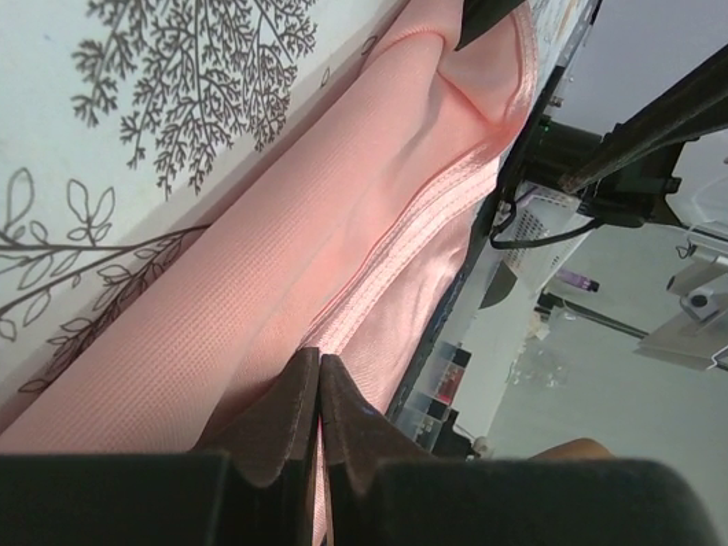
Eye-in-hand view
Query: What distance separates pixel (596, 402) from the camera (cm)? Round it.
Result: Close to 295 cm.
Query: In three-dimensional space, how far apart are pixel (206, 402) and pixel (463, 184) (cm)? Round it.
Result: About 14 cm apart.
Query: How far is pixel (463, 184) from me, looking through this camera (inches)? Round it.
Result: Roughly 8 in from the viewpoint.
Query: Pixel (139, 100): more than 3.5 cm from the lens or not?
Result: yep
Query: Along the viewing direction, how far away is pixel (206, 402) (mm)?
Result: 83 mm or so.
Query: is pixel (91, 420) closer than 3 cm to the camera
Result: nope
